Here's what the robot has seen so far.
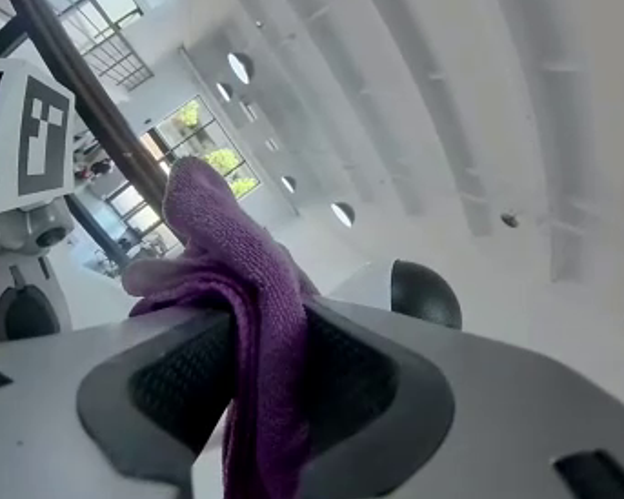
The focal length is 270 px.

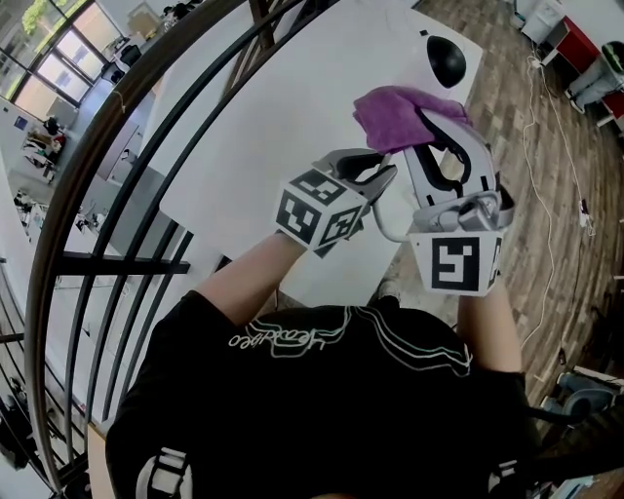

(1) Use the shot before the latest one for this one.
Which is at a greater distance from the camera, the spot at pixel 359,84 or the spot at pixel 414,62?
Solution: the spot at pixel 359,84
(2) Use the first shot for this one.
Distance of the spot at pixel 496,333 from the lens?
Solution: about 383 cm
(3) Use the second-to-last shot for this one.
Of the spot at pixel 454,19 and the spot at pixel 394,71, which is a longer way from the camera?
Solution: the spot at pixel 394,71
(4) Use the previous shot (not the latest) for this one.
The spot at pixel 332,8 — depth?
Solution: about 297 cm
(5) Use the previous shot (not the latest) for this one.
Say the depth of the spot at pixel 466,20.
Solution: about 203 cm
